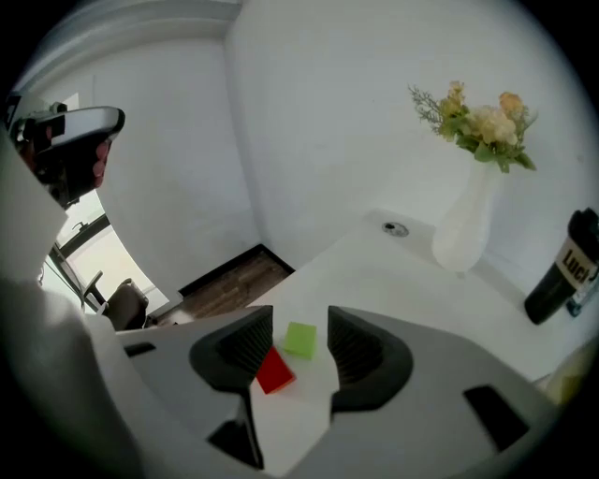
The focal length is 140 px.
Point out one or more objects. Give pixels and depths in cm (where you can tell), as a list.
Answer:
- red block [275, 370]
- white vase [464, 233]
- green block [299, 341]: 12.5 cm

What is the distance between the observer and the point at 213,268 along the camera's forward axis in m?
1.181

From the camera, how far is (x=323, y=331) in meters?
0.156

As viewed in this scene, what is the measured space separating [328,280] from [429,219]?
0.333 meters

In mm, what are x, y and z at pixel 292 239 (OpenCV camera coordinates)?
(-49, 18, 904)

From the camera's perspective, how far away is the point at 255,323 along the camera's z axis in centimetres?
7.7

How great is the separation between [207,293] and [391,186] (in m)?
1.477

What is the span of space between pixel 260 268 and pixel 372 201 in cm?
113.9

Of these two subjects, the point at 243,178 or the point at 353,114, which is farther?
the point at 243,178

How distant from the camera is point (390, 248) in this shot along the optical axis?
26.1 cm

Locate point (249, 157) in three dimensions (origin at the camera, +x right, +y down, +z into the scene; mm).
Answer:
(-343, -539, 850)

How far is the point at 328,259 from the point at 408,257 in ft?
0.520

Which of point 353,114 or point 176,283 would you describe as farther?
point 176,283

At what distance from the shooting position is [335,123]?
37.1 centimetres

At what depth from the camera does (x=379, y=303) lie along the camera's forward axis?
0.175m

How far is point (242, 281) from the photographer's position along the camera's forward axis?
1182 mm

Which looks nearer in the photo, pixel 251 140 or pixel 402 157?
pixel 402 157

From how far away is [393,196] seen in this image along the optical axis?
355 mm
